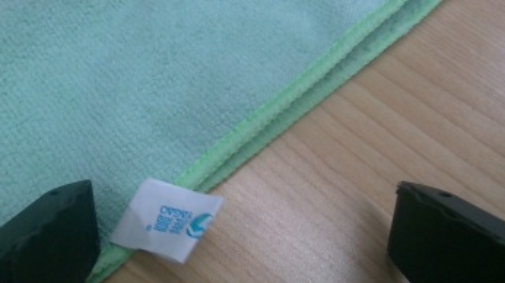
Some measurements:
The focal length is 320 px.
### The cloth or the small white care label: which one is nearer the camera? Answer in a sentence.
Between the small white care label and the cloth, the nearer to the camera turns out to be the small white care label.

